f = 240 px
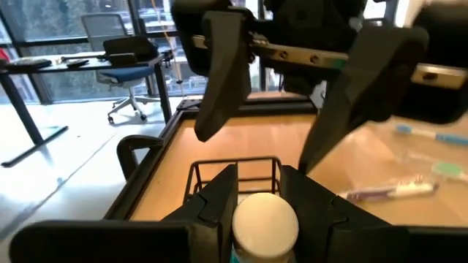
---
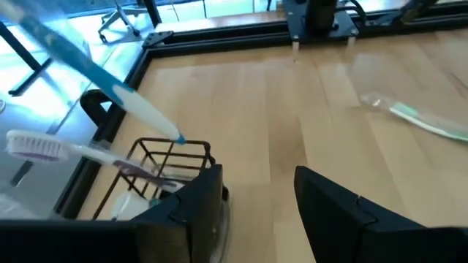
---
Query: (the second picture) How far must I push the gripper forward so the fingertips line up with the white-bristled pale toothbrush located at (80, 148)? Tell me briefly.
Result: 0.060 m more.
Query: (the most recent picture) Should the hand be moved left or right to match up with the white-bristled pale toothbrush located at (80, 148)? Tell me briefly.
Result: Going by the photo, left.
